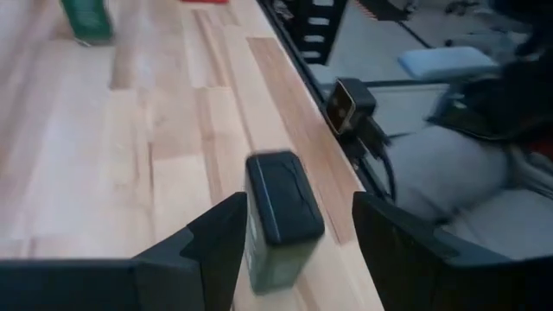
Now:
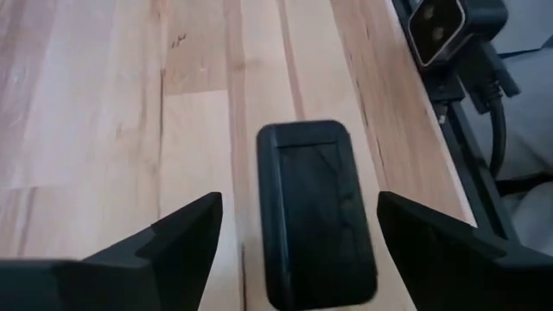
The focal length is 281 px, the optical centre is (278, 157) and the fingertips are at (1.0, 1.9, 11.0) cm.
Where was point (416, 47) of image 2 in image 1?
[331, 122]
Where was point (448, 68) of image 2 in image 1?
[354, 135]
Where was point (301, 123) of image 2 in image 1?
[271, 154]
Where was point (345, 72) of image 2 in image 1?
[286, 139]
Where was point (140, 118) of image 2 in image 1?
[134, 175]
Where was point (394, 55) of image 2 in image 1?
[318, 128]
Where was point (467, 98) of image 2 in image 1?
[368, 153]
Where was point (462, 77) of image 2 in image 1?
[361, 139]
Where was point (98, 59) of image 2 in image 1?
[94, 134]
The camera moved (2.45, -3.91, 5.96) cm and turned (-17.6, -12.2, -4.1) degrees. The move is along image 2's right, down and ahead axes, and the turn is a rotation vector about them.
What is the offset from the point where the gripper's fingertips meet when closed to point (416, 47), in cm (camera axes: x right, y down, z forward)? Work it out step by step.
Same point in image 1: (331, 122)
Lens distortion: small, but the point shifts too little to triangulate reliably
Depth by eye ≈ 19.6 cm
Right of the camera = (x − centre x) × depth / focal length = (416 − 278) × 19.6 / 281 = 9.6 cm
Down from the camera = (y − centre y) × depth / focal length = (47 − 157) × 19.6 / 281 = -7.7 cm
From the fingertips = (right, down, depth) − fingertips = (9.6, -7.7, 19.6) − (1.0, 1.9, 11.0) = (8.6, -9.6, 8.6) cm
Between the fingers? no
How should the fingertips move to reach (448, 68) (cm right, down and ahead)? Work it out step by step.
Same point in image 1: (354, 135)
Lens distortion: small
With the camera's turn undone = (354, 135) rotated by (17.6, 12.2, 4.1) degrees = (438, 45)
Parallax in y = 45 − 68 = -23 px
Pixels from centre = 45 − 157 = -112 px
Depth = (focal length × move down − pixels from centre × move ahead) / parallax = (281 × (-3.91) − (-112) × 5.96) / (-23) = (-1098.71 − (-667.52)) / (-23) = -431.19 / (-23) = 18.7 cm
Right of the camera ≈ 11.5 cm
Down from the camera ≈ -6.0 cm
From the fingertips = (right, down, depth) − fingertips = (11.5, -6.0, 18.7) − (1.0, 1.9, 11.0) = (10.5, -7.9, 7.7) cm
Between the fingers? no
